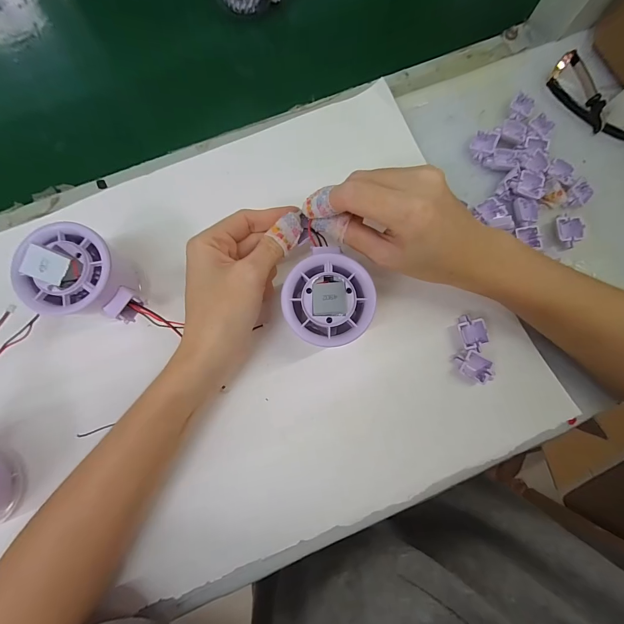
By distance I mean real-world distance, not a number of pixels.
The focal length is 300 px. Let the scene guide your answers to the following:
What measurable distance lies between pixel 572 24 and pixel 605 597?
42.8 centimetres

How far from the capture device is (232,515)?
215mm

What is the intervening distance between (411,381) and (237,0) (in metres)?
0.380

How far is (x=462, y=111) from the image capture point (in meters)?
0.270

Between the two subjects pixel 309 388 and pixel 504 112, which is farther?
pixel 504 112

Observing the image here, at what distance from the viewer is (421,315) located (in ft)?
0.794

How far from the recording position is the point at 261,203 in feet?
0.869

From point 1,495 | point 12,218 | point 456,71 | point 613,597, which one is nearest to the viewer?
point 613,597

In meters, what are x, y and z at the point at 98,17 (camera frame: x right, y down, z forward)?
(-0.327, -0.450, 0.463)

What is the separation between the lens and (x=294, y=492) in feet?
0.722

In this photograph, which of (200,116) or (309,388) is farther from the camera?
(200,116)

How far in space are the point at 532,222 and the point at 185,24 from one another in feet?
2.069

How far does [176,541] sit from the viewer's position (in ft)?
0.698

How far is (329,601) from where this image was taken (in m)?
0.200

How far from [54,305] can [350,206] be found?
19.4 cm

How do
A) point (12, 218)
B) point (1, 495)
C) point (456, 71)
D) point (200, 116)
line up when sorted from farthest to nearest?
point (200, 116) > point (456, 71) > point (12, 218) > point (1, 495)

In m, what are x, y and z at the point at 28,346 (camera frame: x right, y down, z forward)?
(-0.208, 0.025, 0.222)

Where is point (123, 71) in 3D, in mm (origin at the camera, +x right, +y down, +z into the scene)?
(-320, -407, 513)

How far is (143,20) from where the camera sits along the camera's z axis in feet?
1.603

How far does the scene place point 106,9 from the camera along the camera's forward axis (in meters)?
0.465

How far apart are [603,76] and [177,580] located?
1.780 feet

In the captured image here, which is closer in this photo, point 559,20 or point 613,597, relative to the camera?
point 613,597

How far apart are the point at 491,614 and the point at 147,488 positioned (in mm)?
207
